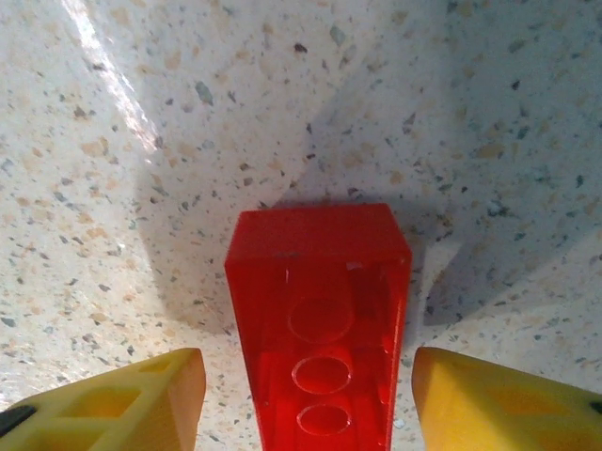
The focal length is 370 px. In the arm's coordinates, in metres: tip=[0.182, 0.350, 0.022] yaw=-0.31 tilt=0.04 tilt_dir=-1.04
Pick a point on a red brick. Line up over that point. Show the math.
Red brick: at (320, 301)
Going straight down, the gripper lands at: (307, 365)
Error right in the picture ≈ 0.002 m
Error up in the picture ≈ 0.029 m
Picture right, in the arm's axes = (cos(yaw), sin(yaw)) = (cos(-0.31), sin(-0.31)) = (0.952, -0.305)
Picture up, in the arm's axes = (-sin(yaw), cos(yaw)) = (0.305, 0.952)
Move = error right · picture right + error up · picture up = 0.002 · (0.952, -0.305) + 0.029 · (0.305, 0.952) = (0.011, 0.027) m
Goal = tip + move = (0.182, 0.350) + (0.011, 0.027) = (0.193, 0.377) m
Length of the move = √(0.011² + 0.027²) = 0.029 m
Already lined up (within 0.02 m)? 0.029 ≥ 0.02, so no
